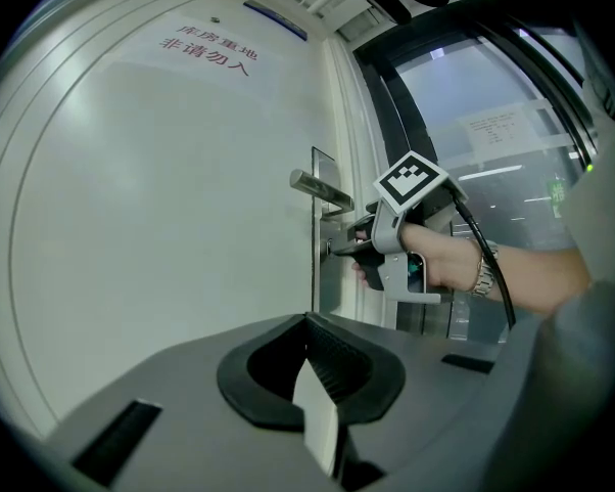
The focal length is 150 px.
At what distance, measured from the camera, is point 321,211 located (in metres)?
0.266

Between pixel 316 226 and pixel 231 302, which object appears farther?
pixel 316 226

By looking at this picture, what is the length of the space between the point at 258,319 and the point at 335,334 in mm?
151

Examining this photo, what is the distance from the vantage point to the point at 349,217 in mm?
311

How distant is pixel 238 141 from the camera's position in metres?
0.181

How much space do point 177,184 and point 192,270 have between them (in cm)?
9.9

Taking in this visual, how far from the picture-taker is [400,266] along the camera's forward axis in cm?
14.3

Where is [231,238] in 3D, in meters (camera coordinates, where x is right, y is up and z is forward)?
(-0.093, 0.008, 0.176)

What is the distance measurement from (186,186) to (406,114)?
93.6cm

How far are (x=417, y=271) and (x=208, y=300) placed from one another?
0.744 feet

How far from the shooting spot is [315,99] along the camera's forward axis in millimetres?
295

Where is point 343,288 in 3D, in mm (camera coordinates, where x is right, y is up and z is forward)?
(73, -86, 302)

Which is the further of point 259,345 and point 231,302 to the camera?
point 231,302

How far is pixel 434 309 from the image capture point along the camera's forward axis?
478 millimetres

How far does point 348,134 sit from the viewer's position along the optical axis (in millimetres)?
324

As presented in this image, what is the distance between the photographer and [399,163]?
0.153m

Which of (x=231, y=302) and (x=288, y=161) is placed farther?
(x=288, y=161)

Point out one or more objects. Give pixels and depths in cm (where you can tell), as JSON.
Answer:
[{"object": "white door", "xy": [158, 204], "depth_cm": 12.1}, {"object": "handle", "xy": [322, 191], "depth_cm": 19.1}, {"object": "cable", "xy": [491, 264]}]
